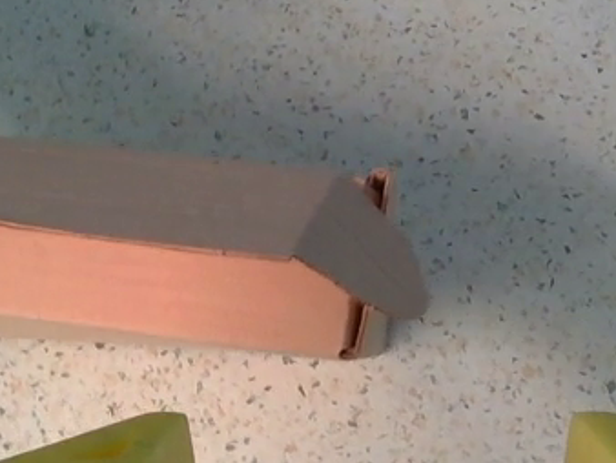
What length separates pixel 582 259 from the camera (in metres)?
0.247

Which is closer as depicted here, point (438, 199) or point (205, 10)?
point (438, 199)

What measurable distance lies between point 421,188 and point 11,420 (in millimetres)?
171

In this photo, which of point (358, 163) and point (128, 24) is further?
point (128, 24)

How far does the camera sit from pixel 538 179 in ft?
0.848

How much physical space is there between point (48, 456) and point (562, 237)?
208mm

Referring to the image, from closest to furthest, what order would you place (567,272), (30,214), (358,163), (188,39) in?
(30,214) < (567,272) < (358,163) < (188,39)

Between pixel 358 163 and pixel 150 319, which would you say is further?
pixel 358 163

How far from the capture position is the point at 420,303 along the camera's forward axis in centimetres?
16.0

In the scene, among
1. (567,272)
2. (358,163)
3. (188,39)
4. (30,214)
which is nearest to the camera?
(30,214)

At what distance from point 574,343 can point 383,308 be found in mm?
124

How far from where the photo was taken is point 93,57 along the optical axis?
31.1 cm

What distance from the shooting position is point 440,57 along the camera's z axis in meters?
0.280

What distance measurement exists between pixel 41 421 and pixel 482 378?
0.517 feet

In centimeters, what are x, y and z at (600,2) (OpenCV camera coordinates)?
(11.8, -9.2, 27.4)

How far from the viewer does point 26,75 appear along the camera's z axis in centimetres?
31.5

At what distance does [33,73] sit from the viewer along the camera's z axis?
0.314 meters

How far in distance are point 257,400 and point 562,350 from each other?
10.6cm

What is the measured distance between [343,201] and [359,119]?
13.6cm

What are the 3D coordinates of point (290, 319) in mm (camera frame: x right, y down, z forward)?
(-3, 18, 146)

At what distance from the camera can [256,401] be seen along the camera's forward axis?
25.5 cm

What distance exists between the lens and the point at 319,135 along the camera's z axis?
0.919ft

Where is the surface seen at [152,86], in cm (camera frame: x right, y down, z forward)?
(-6.5, -6.1, 30.1)
